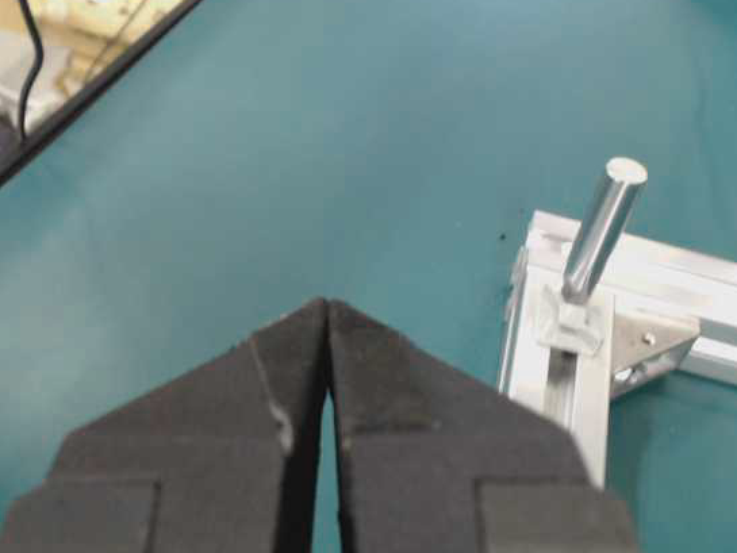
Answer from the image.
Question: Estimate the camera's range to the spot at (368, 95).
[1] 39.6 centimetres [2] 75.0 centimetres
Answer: [1] 39.6 centimetres

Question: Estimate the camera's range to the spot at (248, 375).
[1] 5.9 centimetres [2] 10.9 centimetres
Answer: [2] 10.9 centimetres

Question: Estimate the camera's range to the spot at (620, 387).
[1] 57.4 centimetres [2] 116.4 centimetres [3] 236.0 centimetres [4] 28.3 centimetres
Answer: [4] 28.3 centimetres

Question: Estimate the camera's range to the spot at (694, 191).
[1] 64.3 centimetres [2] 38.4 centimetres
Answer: [2] 38.4 centimetres

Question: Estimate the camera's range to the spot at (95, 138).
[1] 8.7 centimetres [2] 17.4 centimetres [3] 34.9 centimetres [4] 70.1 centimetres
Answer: [3] 34.9 centimetres

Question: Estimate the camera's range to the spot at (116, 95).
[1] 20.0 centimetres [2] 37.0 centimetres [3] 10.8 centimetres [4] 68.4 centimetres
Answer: [2] 37.0 centimetres

